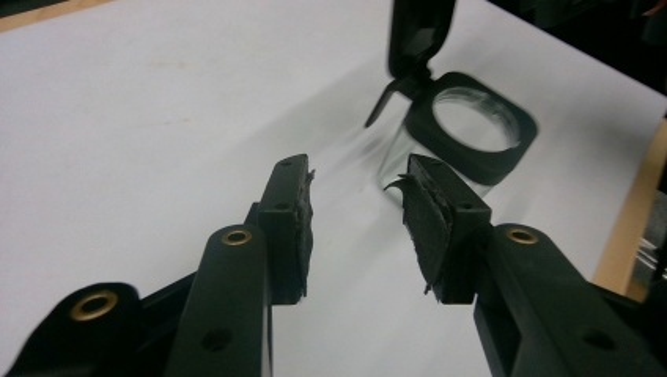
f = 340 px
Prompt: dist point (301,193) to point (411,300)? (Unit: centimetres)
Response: Approx. 17.0 centimetres

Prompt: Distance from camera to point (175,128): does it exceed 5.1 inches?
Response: Yes

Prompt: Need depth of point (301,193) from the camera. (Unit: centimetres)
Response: Approx. 9.0 centimetres

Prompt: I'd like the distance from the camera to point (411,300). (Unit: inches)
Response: Approx. 9.0 inches

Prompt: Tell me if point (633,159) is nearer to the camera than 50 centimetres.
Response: Yes

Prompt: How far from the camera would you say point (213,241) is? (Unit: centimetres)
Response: Approx. 7.4 centimetres

